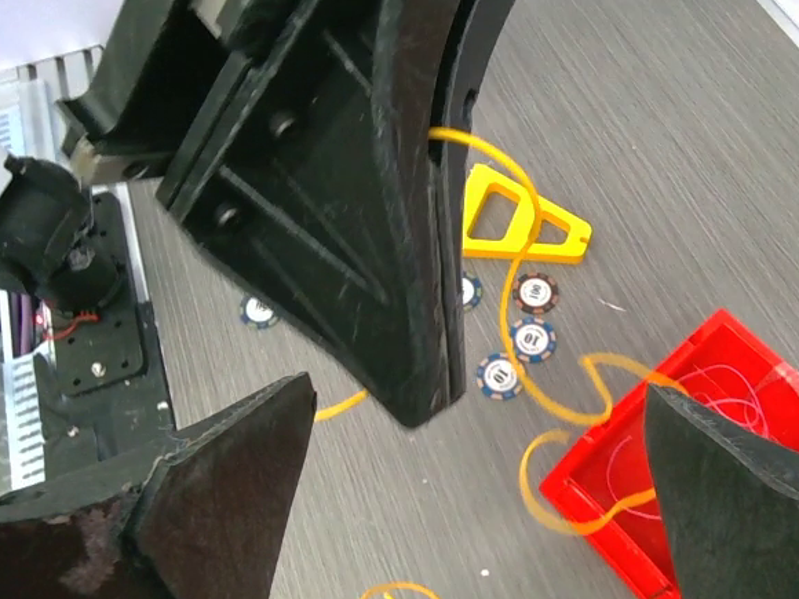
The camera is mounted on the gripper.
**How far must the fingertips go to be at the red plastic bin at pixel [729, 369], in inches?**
13.7 in

